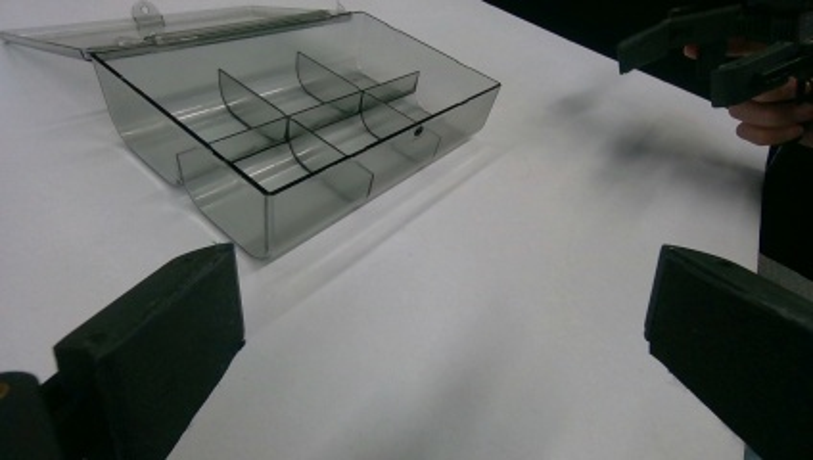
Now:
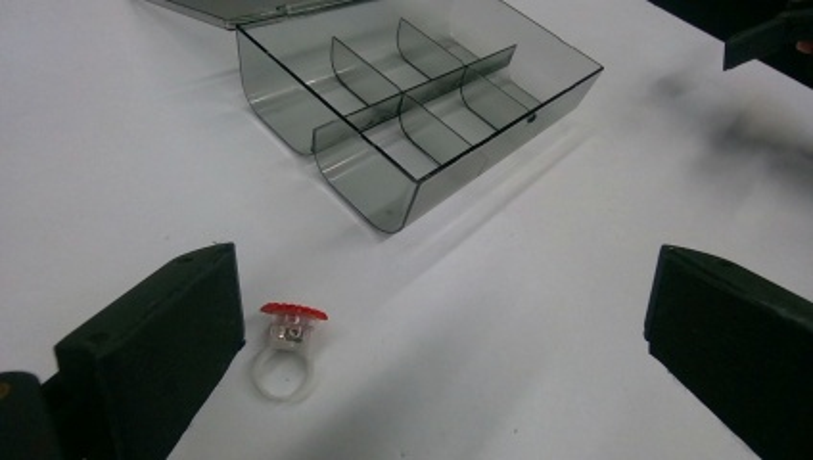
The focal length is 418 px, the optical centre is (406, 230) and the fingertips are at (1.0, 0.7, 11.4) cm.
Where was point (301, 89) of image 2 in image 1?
[165, 116]
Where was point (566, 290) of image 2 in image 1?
[468, 307]
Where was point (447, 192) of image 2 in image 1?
[336, 213]
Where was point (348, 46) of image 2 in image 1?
[233, 77]
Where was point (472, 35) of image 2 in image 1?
[380, 68]
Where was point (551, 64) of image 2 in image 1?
[453, 86]
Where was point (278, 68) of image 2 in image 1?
[140, 97]
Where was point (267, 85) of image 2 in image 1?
[137, 117]
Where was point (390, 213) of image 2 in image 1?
[261, 237]
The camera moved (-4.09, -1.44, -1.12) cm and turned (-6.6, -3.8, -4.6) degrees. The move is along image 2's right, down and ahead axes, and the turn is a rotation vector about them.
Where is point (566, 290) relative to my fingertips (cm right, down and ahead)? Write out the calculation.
Match in image 1: (468, 307)
Lens distortion: small
Corrected for the turn = (468, 307) rotated by (6.6, 3.8, 4.6) degrees = (491, 264)
Shift in x = 491 - 566 = -75 px
Pixels from centre = 491 - 406 = 85 px
Depth = (focal length × move right - pixels from centre × move ahead) / shift = (418 × (-4.09) - 85 × (-1.12)) / (-75) = (-1709.62 - (-95.2)) / (-75) = -1614.42 / (-75) = 21.5 cm
Right of the camera = (x - centre x) × depth / focal length = (566 - 406) × 21.5 / 418 = 8.2 cm
Down from the camera = (y - centre y) × depth / focal length = (290 - 230) × 21.5 / 418 = 3.1 cm
Offset = (right, down, depth) - fingertips = (8.2, 3.1, 21.5) - (1.0, 0.7, 11.4) = (7.2, 2.4, 10.1) cm
Between the fingers? no
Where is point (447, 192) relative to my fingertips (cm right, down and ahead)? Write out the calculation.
Match in image 1: (336, 213)
Lens distortion: small
Corrected for the turn = (336, 213) rotated by (6.6, 3.8, 4.6) degrees = (367, 160)
Shift in x = 367 - 447 = -80 px
Pixels from centre = 367 - 406 = -39 px
Depth = (focal length × move right - pixels from centre × move ahead) / shift = (418 × (-4.09) - (-39) × (-1.12)) / (-80) = (-1709.62 - 43.68) / (-80) = -1753.3 / (-80) = 21.9 cm
Right of the camera = (x - centre x) × depth / focal length = (447 - 406) × 21.9 / 418 = 2.1 cm
Down from the camera = (y - centre y) × depth / focal length = (192 - 230) × 21.9 / 418 = -2.0 cm
Offset = (right, down, depth) - fingertips = (2.1, -2.0, 21.9) - (1.0, 0.7, 11.4) = (1.1, -2.7, 10.5) cm
Between the fingers? no
